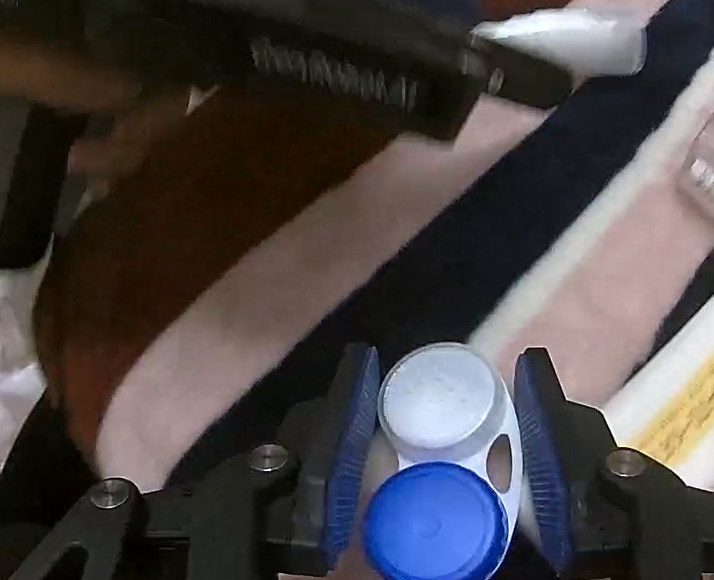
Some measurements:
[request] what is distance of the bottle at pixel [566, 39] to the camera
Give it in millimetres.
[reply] Looks like 157 millimetres.
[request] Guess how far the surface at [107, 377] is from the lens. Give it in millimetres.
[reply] 153 millimetres, roughly.
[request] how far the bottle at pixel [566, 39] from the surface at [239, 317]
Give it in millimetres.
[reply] It comes to 142 millimetres.
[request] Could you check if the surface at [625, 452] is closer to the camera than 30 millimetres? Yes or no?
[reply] no
